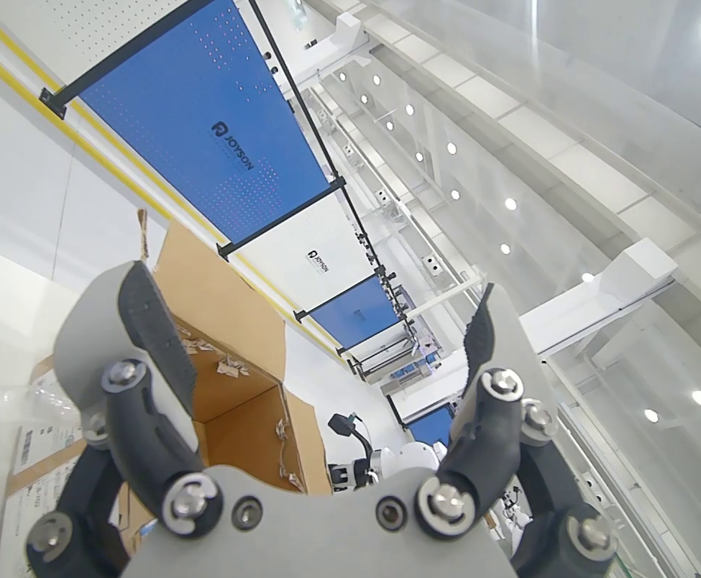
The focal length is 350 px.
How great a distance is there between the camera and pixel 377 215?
9503 mm

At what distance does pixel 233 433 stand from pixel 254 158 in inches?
80.39

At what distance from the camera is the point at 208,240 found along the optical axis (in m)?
2.585

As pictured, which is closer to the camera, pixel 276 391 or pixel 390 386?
pixel 276 391

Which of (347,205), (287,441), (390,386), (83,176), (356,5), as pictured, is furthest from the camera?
(356,5)

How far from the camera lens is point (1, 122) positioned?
3.804ft

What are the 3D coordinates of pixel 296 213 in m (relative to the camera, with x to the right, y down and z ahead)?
(-0.434, -0.613, 2.750)

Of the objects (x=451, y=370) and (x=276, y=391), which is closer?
(x=276, y=391)

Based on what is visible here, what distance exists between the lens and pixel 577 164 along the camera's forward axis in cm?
705.3

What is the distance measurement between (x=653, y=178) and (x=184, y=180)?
8491mm

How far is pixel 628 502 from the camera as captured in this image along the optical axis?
7.663 m

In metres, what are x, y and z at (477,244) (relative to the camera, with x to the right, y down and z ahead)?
(3.342, -1.192, 9.292)

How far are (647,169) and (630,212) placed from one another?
1100 mm

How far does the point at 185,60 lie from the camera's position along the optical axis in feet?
5.328

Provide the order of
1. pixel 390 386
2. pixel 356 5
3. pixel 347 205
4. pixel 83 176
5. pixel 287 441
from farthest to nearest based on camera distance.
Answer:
pixel 356 5
pixel 390 386
pixel 347 205
pixel 83 176
pixel 287 441

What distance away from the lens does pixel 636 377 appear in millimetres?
7832

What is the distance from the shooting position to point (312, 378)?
358.0cm

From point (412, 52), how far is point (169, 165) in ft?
30.552

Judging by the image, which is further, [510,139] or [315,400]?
[510,139]

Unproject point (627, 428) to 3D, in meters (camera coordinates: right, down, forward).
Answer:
(6.294, 3.181, 8.085)

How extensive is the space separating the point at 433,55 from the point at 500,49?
1674 mm

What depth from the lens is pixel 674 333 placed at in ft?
21.661

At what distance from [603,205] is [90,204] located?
807.7 cm
